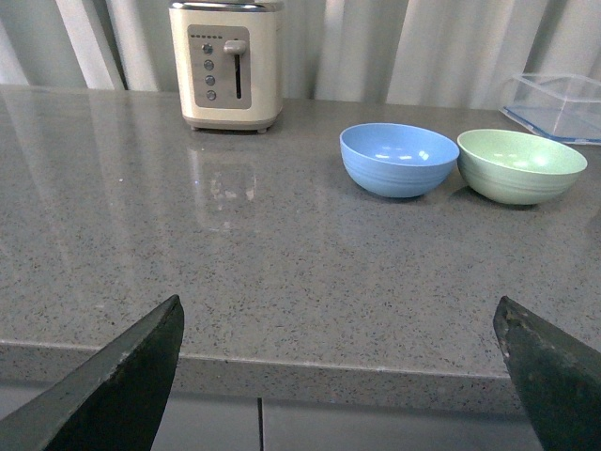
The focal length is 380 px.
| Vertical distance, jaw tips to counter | 12 centimetres |
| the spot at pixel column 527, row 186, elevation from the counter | 4 centimetres |
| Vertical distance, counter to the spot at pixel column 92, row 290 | 0 centimetres |
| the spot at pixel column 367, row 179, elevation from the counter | 3 centimetres |
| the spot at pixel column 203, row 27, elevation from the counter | 15 centimetres |
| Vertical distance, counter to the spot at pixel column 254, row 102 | 5 centimetres |
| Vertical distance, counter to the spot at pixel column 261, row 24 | 16 centimetres |
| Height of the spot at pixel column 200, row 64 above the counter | 10 centimetres |
